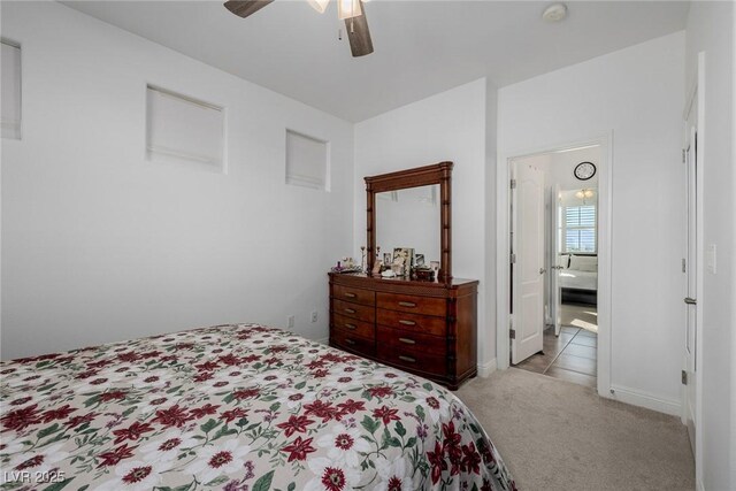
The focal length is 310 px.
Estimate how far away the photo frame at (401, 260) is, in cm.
326.2
